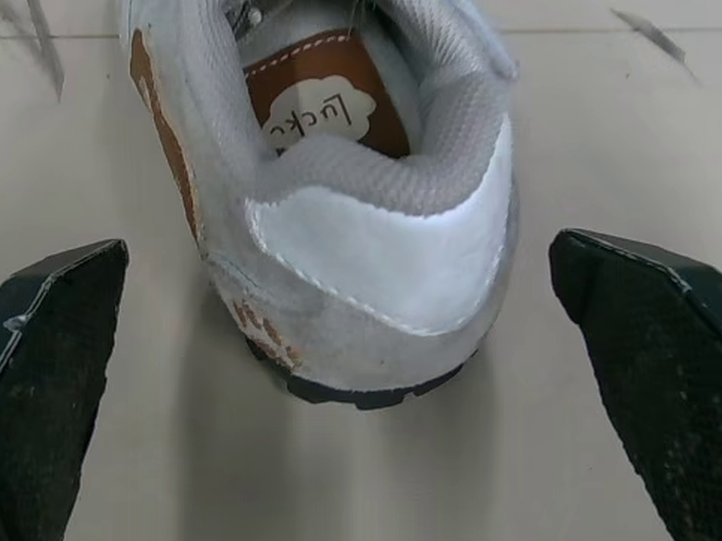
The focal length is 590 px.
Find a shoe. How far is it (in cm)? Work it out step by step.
Position in the image: (325, 85)
Edge pixels: (161, 142), (482, 18)
Size in pixels = sqrt((482 - 161)**2 + (142 - 18)**2) = 344 px
Real size ~ 6.8 cm
Distance = focal length * real size / size in pixels = 590 * 6.8 / 344 = 11.7 cm
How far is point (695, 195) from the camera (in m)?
0.148
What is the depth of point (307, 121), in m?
0.111
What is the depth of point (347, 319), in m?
0.089
